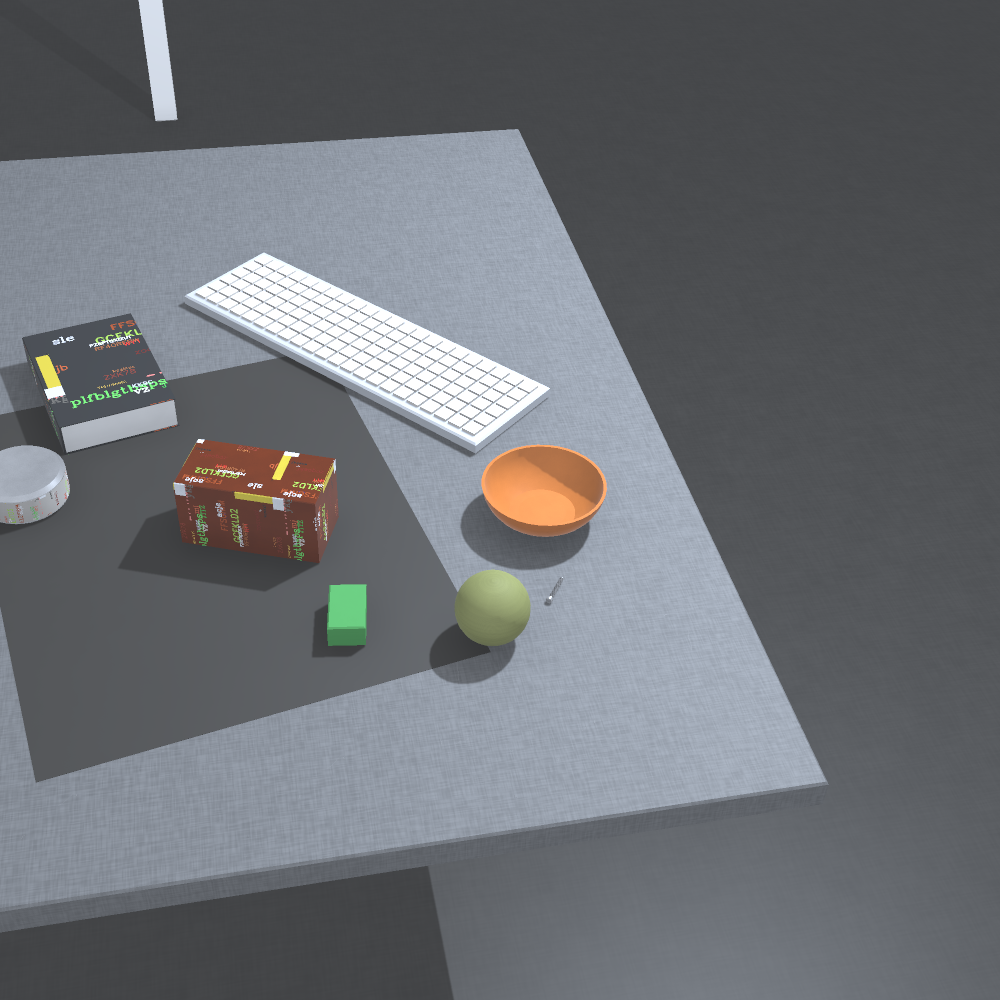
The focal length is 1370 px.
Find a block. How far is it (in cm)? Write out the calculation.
Pixel: (347, 615)
Endpoints: (328, 615), (366, 615)
Span in the image = 366 - 328 = 38 px
Physical span: about 3.3 cm
Depth = focal length * physical span / span in the image = 1370 * 3.3 / 38 = 119.0 cm
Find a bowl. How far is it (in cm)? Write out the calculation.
Pixel: (543, 489)
Endpoints: (483, 491), (606, 491)
Span in the image = 606 - 483 = 123 px
Physical span: about 12.0 cm
Depth = focal length * physical span / span in the image = 1370 * 12.0 / 123 = 133.7 cm
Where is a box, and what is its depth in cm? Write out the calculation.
Pixel: (257, 500)
Endpoints: (174, 488), (338, 512)
Span in the image = sqrt((338 - 174)^2 + (512 - 488)^2) = 166 px
Physical span: about 15.5 cm
Depth = focal length * physical span / span in the image = 1370 * 15.5 / 166 = 127.9 cm
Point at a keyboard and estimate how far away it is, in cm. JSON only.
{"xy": [371, 350], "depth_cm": 151.8}
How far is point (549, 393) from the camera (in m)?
1.487
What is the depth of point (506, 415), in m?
1.441
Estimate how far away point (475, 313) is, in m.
1.612
